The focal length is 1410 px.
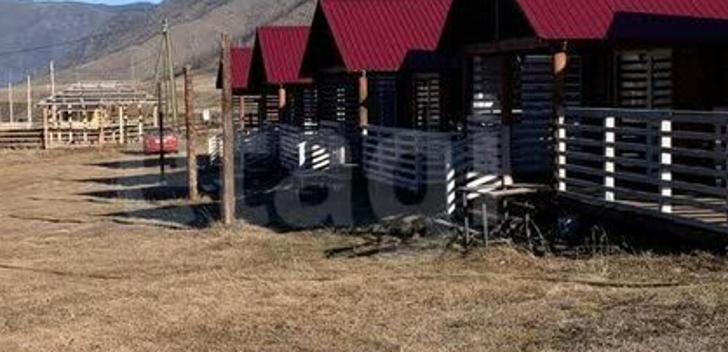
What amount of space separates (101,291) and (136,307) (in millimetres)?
1624

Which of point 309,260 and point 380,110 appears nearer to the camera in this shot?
point 309,260

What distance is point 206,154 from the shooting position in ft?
169

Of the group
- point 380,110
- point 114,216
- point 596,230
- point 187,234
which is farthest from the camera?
point 380,110

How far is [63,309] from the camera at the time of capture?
43.5 feet

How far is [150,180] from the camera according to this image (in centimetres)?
3979

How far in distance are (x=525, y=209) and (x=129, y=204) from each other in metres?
13.0

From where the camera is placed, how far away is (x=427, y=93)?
104 ft

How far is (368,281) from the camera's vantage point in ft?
47.5

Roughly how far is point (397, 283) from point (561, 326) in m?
3.57

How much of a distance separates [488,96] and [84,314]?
13522 millimetres

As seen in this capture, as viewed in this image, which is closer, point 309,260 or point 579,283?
point 579,283

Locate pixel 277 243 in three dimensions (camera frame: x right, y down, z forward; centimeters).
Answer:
(-120, 93, 1952)

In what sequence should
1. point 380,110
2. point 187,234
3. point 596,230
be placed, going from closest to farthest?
1. point 596,230
2. point 187,234
3. point 380,110

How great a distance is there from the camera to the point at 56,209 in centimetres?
2910

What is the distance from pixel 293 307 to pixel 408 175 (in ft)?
39.9

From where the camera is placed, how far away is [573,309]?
1175 centimetres

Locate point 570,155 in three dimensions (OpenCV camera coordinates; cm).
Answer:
(270, -26, 1862)

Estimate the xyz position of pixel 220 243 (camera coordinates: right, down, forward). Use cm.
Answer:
(-203, 95, 1981)

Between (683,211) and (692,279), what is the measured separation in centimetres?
278

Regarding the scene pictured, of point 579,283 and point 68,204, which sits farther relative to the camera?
point 68,204

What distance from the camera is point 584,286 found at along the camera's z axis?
43.2 ft

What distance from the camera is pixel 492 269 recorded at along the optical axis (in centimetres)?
1513
